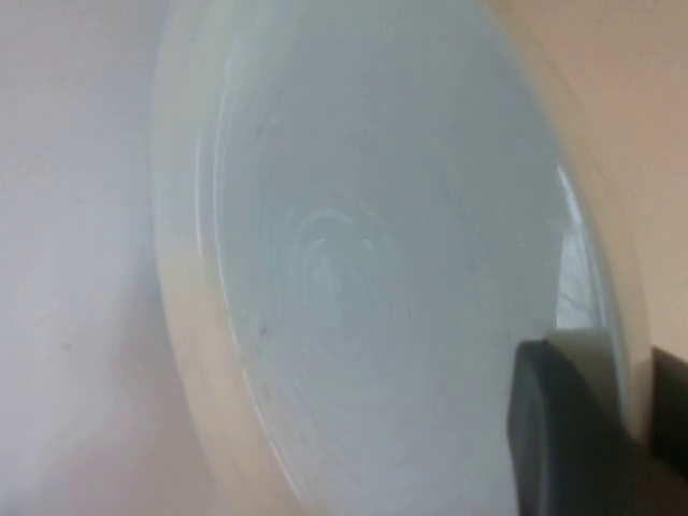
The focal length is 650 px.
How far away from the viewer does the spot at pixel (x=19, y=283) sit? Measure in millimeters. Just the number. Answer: 398
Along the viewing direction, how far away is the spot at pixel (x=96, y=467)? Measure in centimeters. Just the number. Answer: 37.7
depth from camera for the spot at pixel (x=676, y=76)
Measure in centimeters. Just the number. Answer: 19.8
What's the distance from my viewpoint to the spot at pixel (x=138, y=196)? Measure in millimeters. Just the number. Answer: 333
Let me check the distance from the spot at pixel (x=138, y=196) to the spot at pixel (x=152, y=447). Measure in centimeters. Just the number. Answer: 13.4
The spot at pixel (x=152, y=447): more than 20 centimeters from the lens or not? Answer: yes
